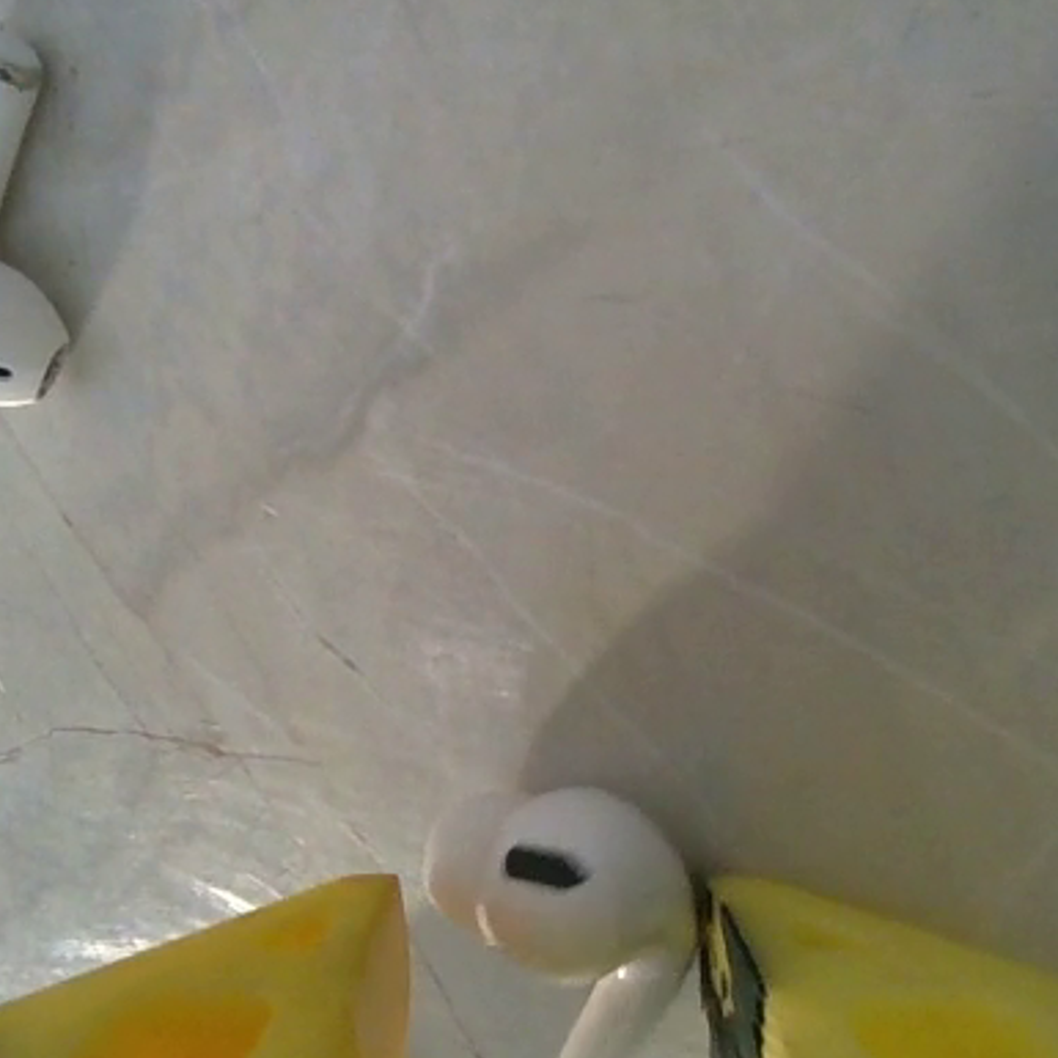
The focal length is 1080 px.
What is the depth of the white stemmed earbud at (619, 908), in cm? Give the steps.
Actual span ≈ 1.5 cm
Endpoints: (525, 964), (686, 869)
Span in the image = √((686 − 525)² + (964 − 869)²) = 187 px
Distance = focal length × actual span / span in the image = 1080 × 1.5 / 187 = 8.7 cm
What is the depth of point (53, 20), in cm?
9.1
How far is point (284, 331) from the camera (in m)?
0.092
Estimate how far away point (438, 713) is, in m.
0.099
